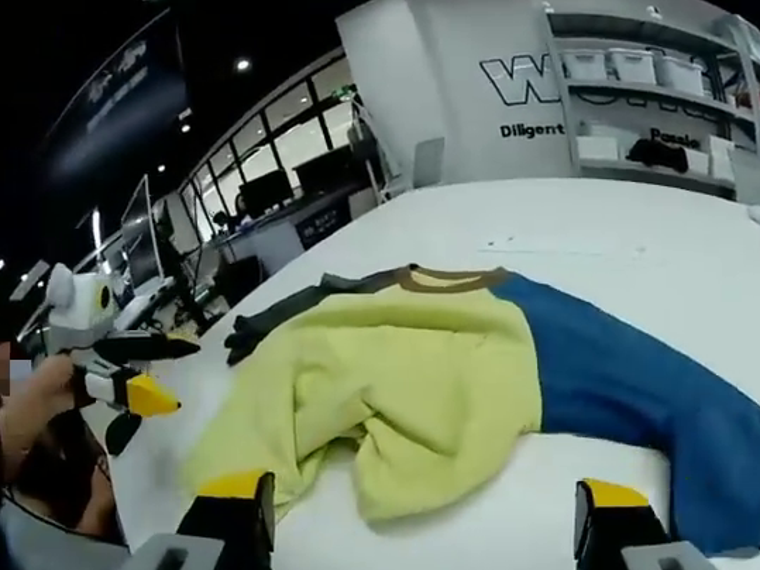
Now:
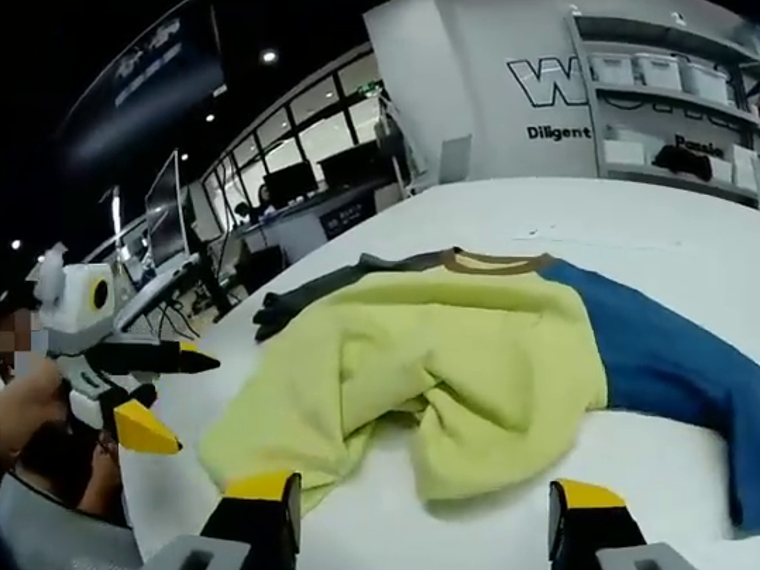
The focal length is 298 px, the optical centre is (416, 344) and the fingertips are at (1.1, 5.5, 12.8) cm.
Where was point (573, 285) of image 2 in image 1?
[520, 303]
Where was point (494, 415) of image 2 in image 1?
[426, 441]
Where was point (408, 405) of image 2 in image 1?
[353, 431]
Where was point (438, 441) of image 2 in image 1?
[374, 467]
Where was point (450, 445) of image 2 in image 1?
[385, 469]
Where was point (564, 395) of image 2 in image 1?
[498, 419]
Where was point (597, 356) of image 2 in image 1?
[536, 377]
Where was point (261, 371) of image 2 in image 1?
[232, 394]
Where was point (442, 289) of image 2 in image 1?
[393, 311]
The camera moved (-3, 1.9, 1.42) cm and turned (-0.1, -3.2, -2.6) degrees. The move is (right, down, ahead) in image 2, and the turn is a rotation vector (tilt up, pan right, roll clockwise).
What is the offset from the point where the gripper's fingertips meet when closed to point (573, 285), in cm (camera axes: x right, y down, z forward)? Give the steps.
In image 1: (520, 303)
Lens distortion: too large to triangulate
Estimated depth: about 25.1 cm
Right of the camera: about 14.8 cm
Down from the camera: about -5.6 cm
Offset = (right, down, depth) - fingertips = (14.8, -5.6, 25.1) - (1.1, 5.5, 12.8) = (13.7, -11.1, 12.3) cm
Would the fingertips close on that exact spot? no
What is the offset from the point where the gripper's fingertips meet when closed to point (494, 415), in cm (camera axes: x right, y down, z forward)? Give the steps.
In image 1: (426, 441)
Lens distortion: small
With the camera's turn undone = (426, 441) rotated by (0.1, 3.2, 2.6) degrees = (438, 441)
Shift in x = 438 - 494 = -56 px
Pixels from centre = 438 - 416 = 22 px
Depth = (focal length * move right - pixels from centre * move ahead) / shift = (298 * (-3) - 22 * 1.42) / (-56) = (-894 - 31.24) / (-56) = -925.24 / (-56) = 16.5 cm
Right of the camera: about 4.5 cm
Down from the camera: about 4.1 cm
Offset = (right, down, depth) - fingertips = (4.5, 4.1, 16.5) - (1.1, 5.5, 12.8) = (3.4, -1.4, 3.7) cm
Would the fingertips close on that exact spot? no
